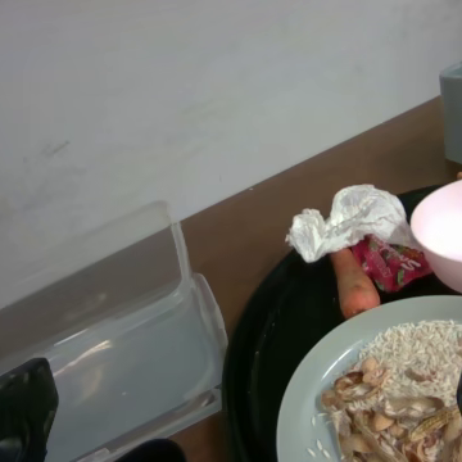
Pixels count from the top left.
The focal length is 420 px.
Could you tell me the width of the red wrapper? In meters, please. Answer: 0.047
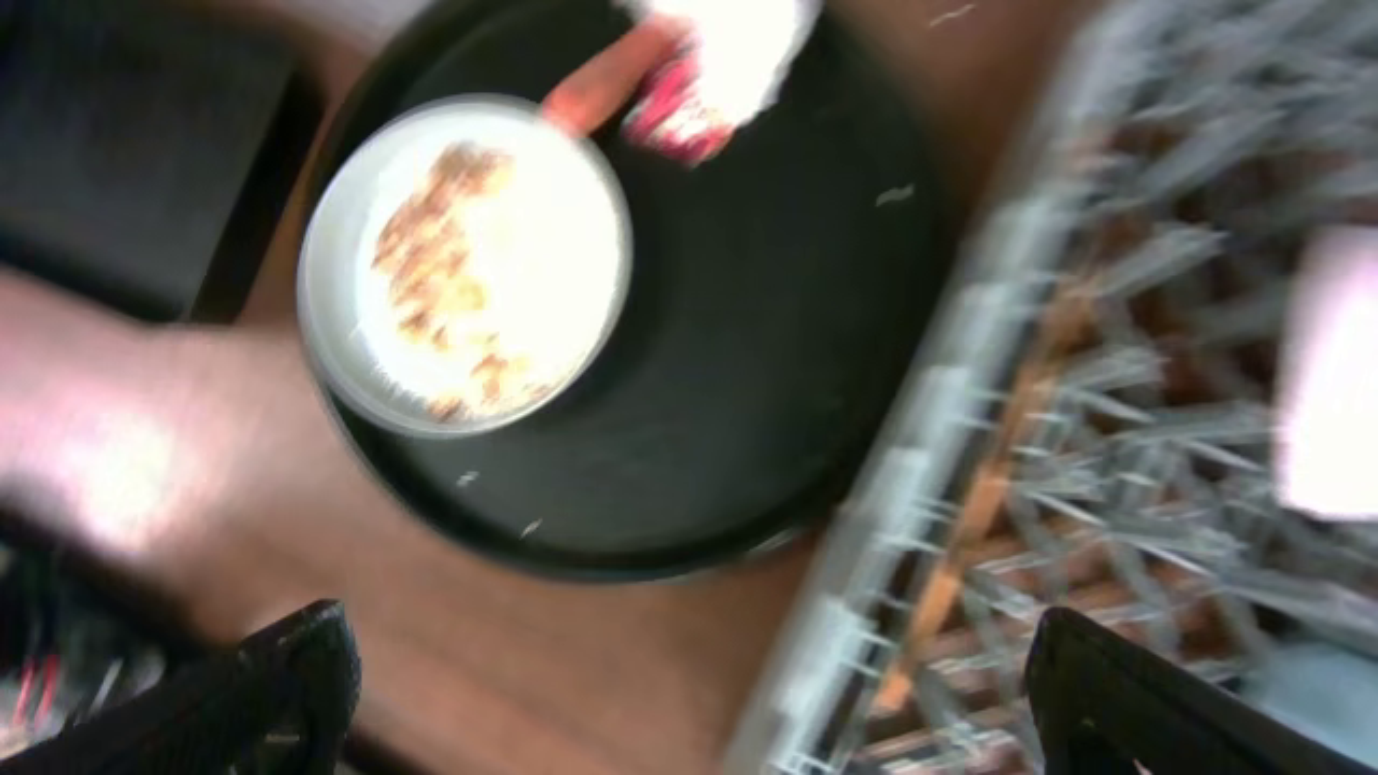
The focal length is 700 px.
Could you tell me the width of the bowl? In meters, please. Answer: 0.187
